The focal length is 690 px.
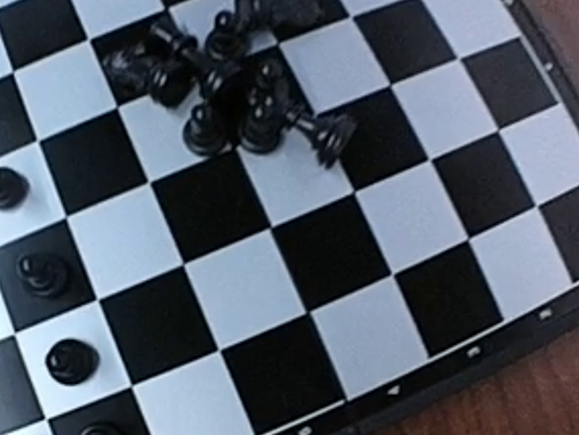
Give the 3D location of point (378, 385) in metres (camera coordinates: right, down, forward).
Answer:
(0.031, 0.056, 0.227)

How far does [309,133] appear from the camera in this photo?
0.234 metres

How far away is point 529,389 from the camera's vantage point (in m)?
0.248

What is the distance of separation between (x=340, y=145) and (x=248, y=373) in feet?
0.265

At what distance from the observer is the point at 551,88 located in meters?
0.262

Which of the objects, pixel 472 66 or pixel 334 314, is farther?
pixel 472 66

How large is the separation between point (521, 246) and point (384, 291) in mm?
55

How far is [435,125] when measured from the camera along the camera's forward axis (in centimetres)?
25.2

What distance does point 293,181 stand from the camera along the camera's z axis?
0.792 feet

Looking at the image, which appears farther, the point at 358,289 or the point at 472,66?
the point at 472,66

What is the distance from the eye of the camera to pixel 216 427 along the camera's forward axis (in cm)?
21.9

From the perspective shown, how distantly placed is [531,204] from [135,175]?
14.5 centimetres

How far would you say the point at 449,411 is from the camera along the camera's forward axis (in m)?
0.243

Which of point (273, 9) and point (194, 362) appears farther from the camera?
point (273, 9)

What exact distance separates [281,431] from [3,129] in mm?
147

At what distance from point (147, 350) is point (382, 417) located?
82 mm

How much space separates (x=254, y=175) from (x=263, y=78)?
0.034m

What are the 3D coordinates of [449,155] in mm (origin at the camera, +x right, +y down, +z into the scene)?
(59, -23, 250)

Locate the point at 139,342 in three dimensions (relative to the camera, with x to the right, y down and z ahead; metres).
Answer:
(-0.050, 0.042, 0.223)

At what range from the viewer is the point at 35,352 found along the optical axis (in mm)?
218

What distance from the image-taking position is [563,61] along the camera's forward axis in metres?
0.285
